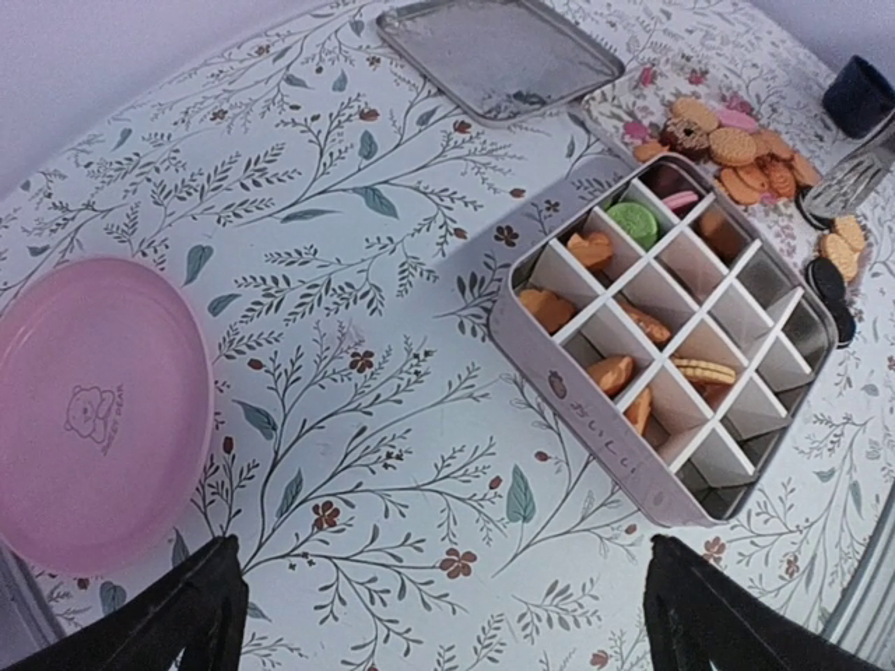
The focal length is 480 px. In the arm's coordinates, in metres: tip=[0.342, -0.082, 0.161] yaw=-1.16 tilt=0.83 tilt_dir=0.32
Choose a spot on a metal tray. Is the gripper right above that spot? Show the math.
Metal tray: at (508, 59)
Going straight down, the gripper lands at: (417, 535)
Error right in the image ≈ 0.075 m
Error up in the image ≈ 0.387 m
Image right, in the arm's axes = (cos(yaw), sin(yaw)) = (cos(-1.16), sin(-1.16)) = (0.399, -0.917)
Image up, in the arm's axes = (-sin(yaw), cos(yaw)) = (0.917, 0.399)
Move = error right × image right + error up × image up = 0.075 × (0.399, -0.917) + 0.387 × (0.917, 0.399) = (0.385, 0.086) m
Goal = tip + move = (0.342, -0.082) + (0.385, 0.086) = (0.727, 0.004) m
Distance to move = √(0.385² + 0.086²) = 0.394 m
Lined up (within 0.02 m)? 0.394 ≥ 0.02, so no
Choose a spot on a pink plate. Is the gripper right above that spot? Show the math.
Pink plate: at (106, 392)
Going straight down, the gripper lands at: (417, 535)
Error right in the image ≈ -0.197 m
Error up in the image ≈ 0.069 m
Image right, in the arm's axes = (cos(yaw), sin(yaw)) = (cos(-1.16), sin(-1.16)) = (0.399, -0.917)
Image up, in the arm's axes = (-sin(yaw), cos(yaw)) = (0.917, 0.399)
Move = error right × image right + error up × image up = -0.197 × (0.399, -0.917) + 0.069 × (0.917, 0.399) = (-0.015, 0.208) m
Goal = tip + move = (0.342, -0.082) + (-0.015, 0.208) = (0.327, 0.126) m
Distance to move = √((-0.015)² + 0.208²) = 0.209 m
Lined up (within 0.02 m)? 0.209 ≥ 0.02, so no
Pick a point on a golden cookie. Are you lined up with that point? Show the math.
Golden cookie: at (732, 146)
Going straight down, the gripper lands at: (417, 535)
Error right in the image ≈ 0.271 m
Error up in the image ≈ 0.295 m
Image right, in the arm's axes = (cos(yaw), sin(yaw)) = (cos(-1.16), sin(-1.16)) = (0.399, -0.917)
Image up, in the arm's axes = (-sin(yaw), cos(yaw)) = (0.917, 0.399)
Move = error right × image right + error up × image up = 0.271 × (0.399, -0.917) + 0.295 × (0.917, 0.399) = (0.379, -0.131) m
Goal = tip + move = (0.342, -0.082) + (0.379, -0.131) = (0.721, -0.213) m
Distance to move = √(0.379² + (-0.131)²) = 0.401 m
Lined up (within 0.02 m)? 0.401 ≥ 0.02, so no
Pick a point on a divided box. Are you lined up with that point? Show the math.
Divided box: at (737, 311)
Going straight down, the gripper lands at: (417, 535)
Error right in the image ≈ 0.200 m
Error up in the image ≈ 0.123 m
Image right, in the arm's axes = (cos(yaw), sin(yaw)) = (cos(-1.16), sin(-1.16)) = (0.399, -0.917)
Image up, in the arm's axes = (-sin(yaw), cos(yaw)) = (0.917, 0.399)
Move = error right × image right + error up × image up = 0.200 × (0.399, -0.917) + 0.123 × (0.917, 0.399) = (0.193, -0.134) m
Goal = tip + move = (0.342, -0.082) + (0.193, -0.134) = (0.535, -0.216) m
Distance to move = √(0.193² + (-0.134)²) = 0.235 m
Lined up (within 0.02 m)? 0.235 ≥ 0.02, so no
